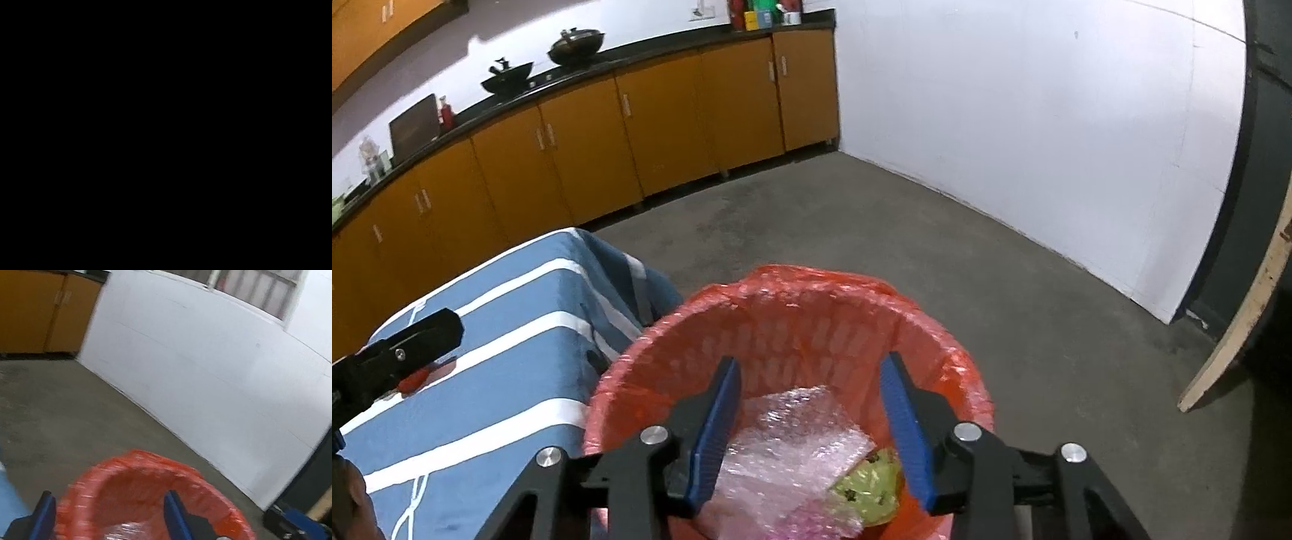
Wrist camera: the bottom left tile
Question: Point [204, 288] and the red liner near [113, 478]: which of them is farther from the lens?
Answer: Point [204, 288].

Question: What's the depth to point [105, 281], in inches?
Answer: 73.5 inches.

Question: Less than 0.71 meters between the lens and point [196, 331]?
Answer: No.

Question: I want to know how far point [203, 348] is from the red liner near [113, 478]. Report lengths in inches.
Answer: 52.4 inches.

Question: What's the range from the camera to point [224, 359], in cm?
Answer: 146.8 centimeters.

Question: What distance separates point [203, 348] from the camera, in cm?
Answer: 152.8 centimeters.

